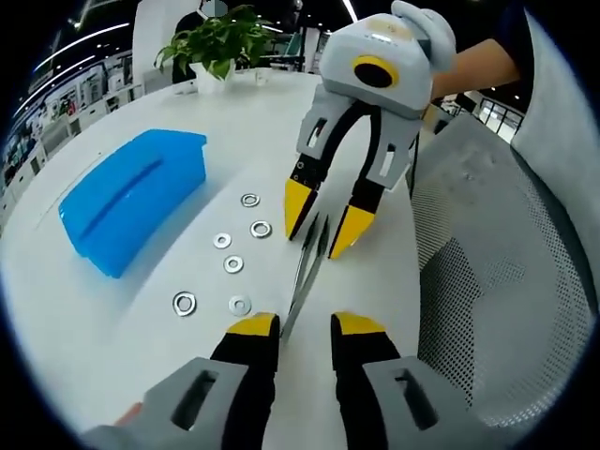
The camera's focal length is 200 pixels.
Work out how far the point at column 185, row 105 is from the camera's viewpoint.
41.6 centimetres
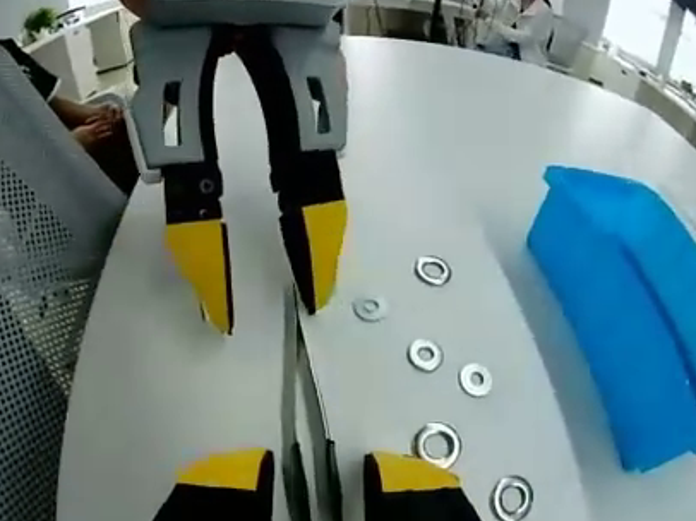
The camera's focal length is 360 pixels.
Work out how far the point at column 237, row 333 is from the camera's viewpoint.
15.1 centimetres
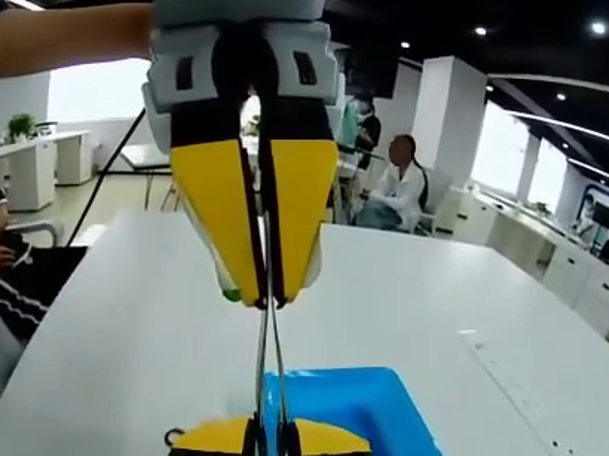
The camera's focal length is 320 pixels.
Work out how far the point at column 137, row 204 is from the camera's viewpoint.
289.6 centimetres
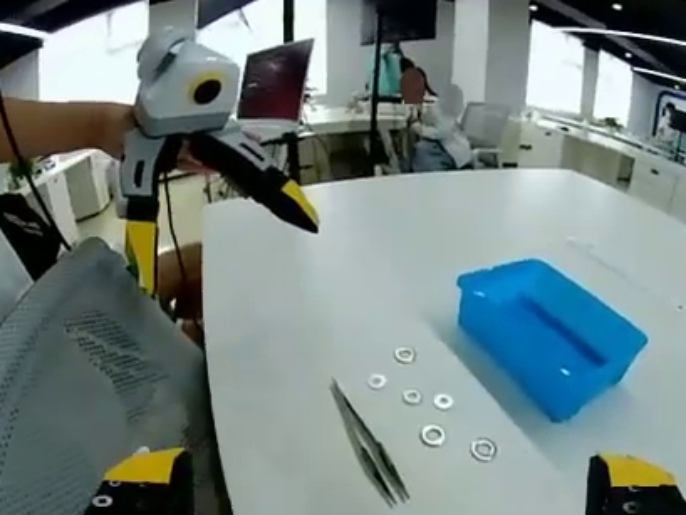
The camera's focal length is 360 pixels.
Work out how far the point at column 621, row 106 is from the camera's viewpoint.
463.1 centimetres
